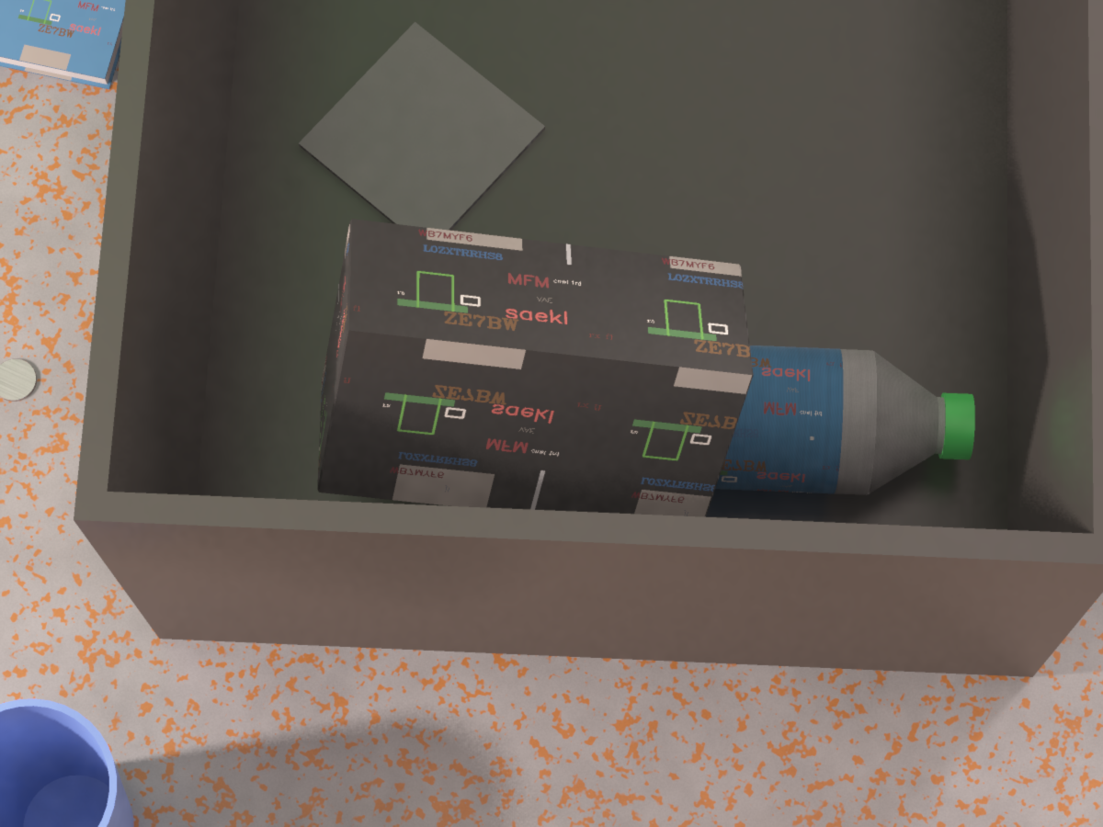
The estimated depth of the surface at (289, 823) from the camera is 1.2m.
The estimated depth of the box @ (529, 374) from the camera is 1.1m.
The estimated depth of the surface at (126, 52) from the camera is 1.1m.
